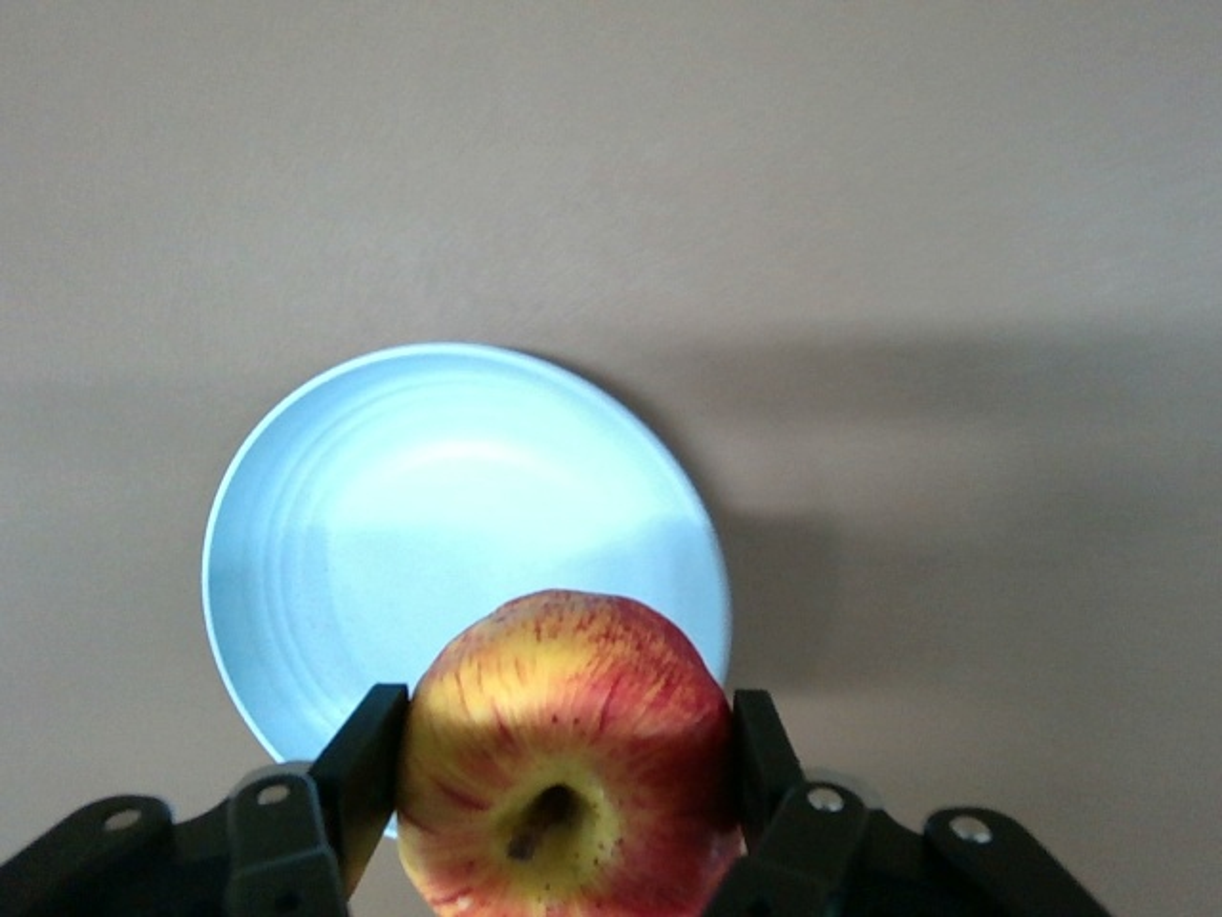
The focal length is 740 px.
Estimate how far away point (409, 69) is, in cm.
26.2
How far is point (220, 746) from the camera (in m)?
0.324
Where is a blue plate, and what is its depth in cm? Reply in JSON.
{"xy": [426, 486], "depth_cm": 28.6}
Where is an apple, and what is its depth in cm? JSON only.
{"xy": [566, 763], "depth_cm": 13.2}
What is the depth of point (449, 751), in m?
0.134
